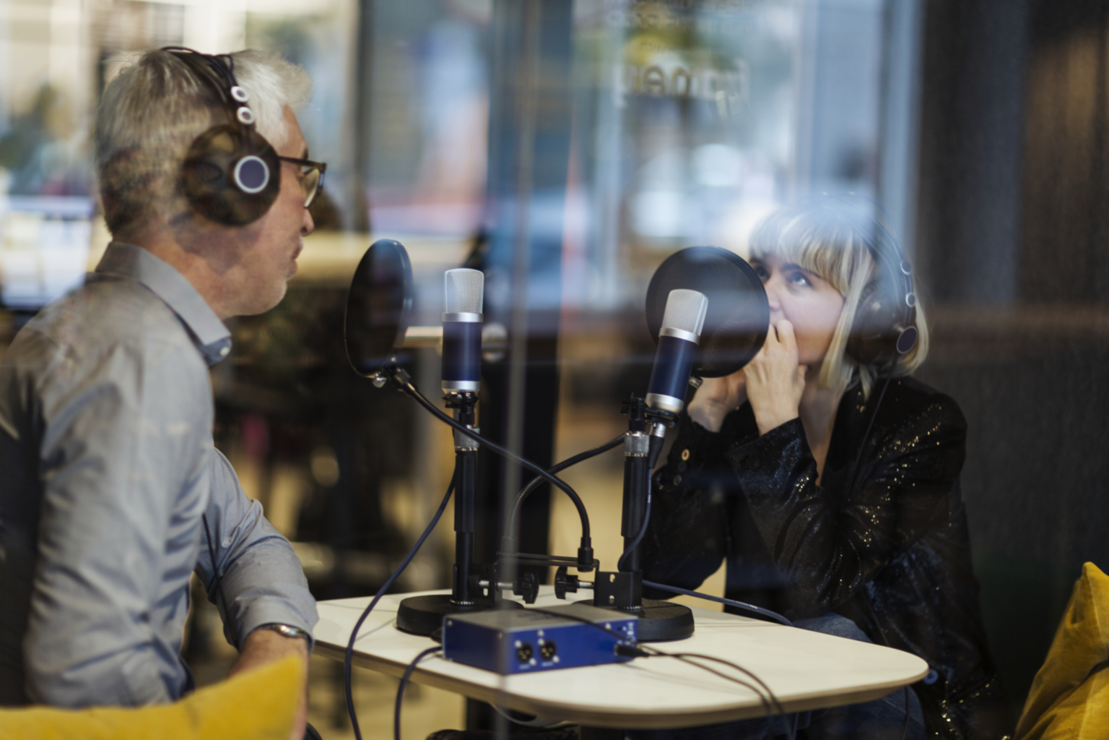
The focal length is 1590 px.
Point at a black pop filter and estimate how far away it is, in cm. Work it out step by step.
Location: (378, 306)
Opposite edges: (365, 374), (390, 238)
Span in the image = sqrt((390 - 365)**2 + (374 - 238)**2) = 138 px
Physical span ~ 19.0 cm
Distance from the camera = focal length * physical span / span in the image = 1590 * 19.0 / 138 = 218.9 cm
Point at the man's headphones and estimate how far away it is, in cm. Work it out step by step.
Location: (229, 151)
Opposite edges: (209, 56), (242, 224)
Span in the image = sqrt((242 - 209)**2 + (224 - 56)**2) = 171 px
Physical span ~ 21.0 cm
Distance from the camera = focal length * physical span / span in the image = 1590 * 21.0 / 171 = 195.3 cm
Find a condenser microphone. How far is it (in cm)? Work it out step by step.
Location: (676, 350)
Opposite edges: (662, 410), (690, 290)
Span in the image = sqrt((690 - 662)**2 + (410 - 290)**2) = 123 px
Physical span ~ 16.2 cm
Distance from the camera = focal length * physical span / span in the image = 1590 * 16.2 / 123 = 209.4 cm
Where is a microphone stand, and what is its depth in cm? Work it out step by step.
Location: (466, 570)
Opposite edges: (440, 628), (475, 393)
Span in the image = sqrt((475 - 440)**2 + (628 - 393)**2) = 238 px
Physical span ~ 32.6 cm
Distance from the camera = focal length * physical span / span in the image = 1590 * 32.6 / 238 = 217.8 cm
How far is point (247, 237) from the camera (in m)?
1.977
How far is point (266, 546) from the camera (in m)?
2.180
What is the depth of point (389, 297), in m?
2.144
